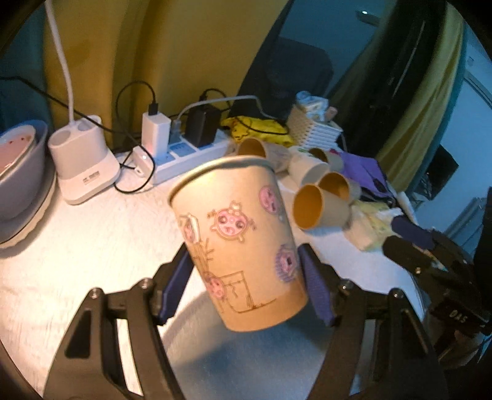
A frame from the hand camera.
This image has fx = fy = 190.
Q: The white basket at column 310, row 134 doesn't move. Which way, right or left, does the brown paper cup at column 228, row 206 need to travel in the image to reach it?
A: Right
Q: Is the brown paper cup slimmer than 100 mm? Write 1 for yes and 0 for no.
A: 1
Q: If the robot picked up the white basket at column 310, row 134 and carried it to the brown paper cup, would that object end up farther from the camera or closer to it than where it started?
A: Closer
Q: Quick one: in the image, is the white basket at column 310, row 134 down or up from the brown paper cup?
A: Up
